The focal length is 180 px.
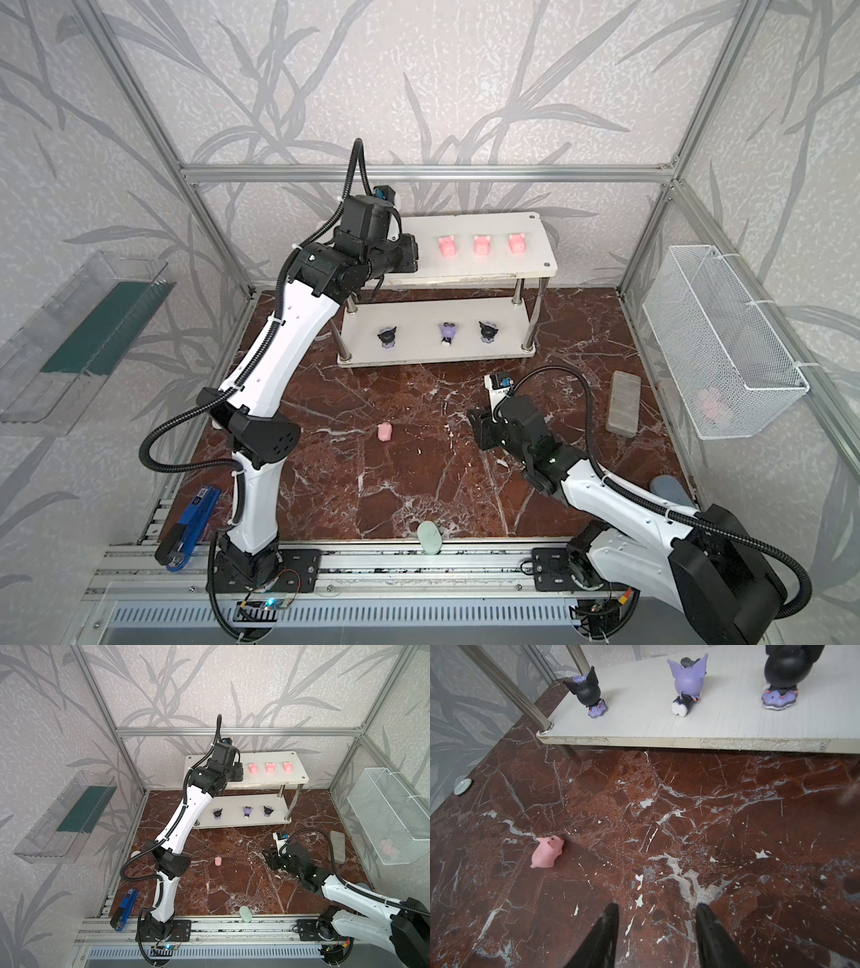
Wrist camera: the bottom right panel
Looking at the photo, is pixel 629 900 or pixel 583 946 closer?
pixel 583 946

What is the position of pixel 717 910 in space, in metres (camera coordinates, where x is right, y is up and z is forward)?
(0.073, -0.097, 0.177)

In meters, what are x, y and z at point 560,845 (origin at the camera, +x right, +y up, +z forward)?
(-0.124, -0.054, 0.274)

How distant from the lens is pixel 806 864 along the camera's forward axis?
0.553 feet

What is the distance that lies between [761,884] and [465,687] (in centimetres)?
82.3

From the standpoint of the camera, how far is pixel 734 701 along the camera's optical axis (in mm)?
215

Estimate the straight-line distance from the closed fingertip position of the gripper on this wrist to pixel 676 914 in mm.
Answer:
112

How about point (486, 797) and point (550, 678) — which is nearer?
point (486, 797)

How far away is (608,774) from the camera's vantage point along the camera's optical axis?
13.01 inches

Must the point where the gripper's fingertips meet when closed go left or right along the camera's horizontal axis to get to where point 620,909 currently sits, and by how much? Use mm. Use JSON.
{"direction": "left", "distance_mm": 34}

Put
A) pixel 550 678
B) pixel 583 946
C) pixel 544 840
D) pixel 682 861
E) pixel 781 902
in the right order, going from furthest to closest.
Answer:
pixel 550 678 → pixel 544 840 → pixel 682 861 → pixel 781 902 → pixel 583 946

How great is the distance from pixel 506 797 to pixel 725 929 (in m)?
0.457

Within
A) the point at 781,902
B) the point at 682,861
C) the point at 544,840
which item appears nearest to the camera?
the point at 781,902

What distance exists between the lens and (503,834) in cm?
34.7

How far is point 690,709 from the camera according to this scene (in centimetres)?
23.6

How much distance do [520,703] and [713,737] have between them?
0.303 metres

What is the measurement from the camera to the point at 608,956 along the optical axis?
0.080 meters

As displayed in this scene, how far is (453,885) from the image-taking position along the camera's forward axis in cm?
32.7

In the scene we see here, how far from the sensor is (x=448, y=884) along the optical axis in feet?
1.090

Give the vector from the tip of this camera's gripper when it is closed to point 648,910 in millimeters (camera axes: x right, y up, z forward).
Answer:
(-2, -56, 105)

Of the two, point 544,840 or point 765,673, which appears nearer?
point 765,673

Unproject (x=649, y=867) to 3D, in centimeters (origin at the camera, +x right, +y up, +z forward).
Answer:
(0.6, -7.0, 22.3)

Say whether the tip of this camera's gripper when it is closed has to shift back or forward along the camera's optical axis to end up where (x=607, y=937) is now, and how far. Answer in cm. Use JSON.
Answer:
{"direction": "back", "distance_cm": 1.9}

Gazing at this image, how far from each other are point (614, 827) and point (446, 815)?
1.506ft

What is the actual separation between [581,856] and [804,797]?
292mm

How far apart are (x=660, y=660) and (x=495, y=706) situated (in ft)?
1.888

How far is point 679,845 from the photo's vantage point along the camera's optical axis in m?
0.223
